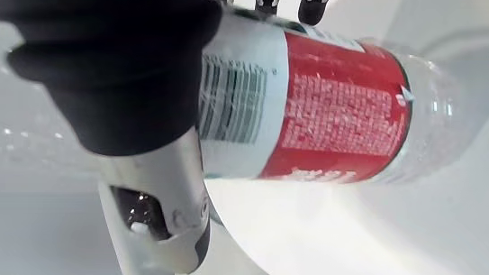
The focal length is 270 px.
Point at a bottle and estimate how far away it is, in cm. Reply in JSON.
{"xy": [303, 103], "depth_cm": 8.3}
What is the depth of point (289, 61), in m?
0.083
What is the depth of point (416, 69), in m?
0.105
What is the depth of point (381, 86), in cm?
9.3
